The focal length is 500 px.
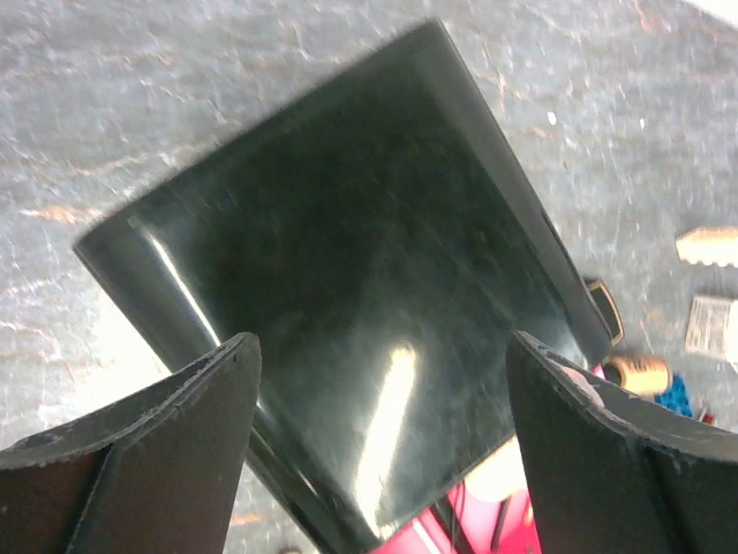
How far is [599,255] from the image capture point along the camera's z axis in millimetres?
459

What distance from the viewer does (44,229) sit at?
1.150 feet

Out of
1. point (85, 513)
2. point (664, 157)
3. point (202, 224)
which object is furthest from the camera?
point (664, 157)

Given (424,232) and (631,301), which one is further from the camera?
(631,301)

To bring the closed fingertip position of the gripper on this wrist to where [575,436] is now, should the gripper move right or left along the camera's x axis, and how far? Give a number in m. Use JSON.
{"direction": "right", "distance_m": 0.035}

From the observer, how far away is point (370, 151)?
0.694 feet

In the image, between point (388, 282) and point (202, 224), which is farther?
point (388, 282)

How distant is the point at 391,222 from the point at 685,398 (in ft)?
1.419

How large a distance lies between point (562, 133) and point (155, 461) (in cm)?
44.2

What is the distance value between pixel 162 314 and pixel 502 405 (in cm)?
15.9

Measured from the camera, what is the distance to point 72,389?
0.364m

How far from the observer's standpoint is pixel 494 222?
22.8 centimetres

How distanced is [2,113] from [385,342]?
310 mm

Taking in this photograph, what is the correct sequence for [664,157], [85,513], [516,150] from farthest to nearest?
1. [664,157]
2. [516,150]
3. [85,513]

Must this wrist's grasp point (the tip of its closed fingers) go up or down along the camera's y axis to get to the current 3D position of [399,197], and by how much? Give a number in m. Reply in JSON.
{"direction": "up", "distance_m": 0.053}

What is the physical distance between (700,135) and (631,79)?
0.097 meters

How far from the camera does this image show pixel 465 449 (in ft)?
0.774

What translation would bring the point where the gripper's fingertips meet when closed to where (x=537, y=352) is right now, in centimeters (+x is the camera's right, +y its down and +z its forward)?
(3.7, -0.1, -3.2)

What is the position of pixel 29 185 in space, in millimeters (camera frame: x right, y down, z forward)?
(-232, -63, 346)

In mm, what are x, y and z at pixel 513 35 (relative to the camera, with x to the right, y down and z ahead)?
(124, -206, 420)

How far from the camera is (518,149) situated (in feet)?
1.410

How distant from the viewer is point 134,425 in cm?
8.1

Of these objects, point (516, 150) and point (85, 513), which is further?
point (516, 150)

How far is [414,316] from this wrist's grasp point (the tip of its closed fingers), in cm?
7.6

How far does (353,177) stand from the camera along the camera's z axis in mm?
211

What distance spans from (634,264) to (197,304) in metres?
0.422

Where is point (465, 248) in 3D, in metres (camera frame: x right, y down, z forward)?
(0.044, -0.013, 0.226)
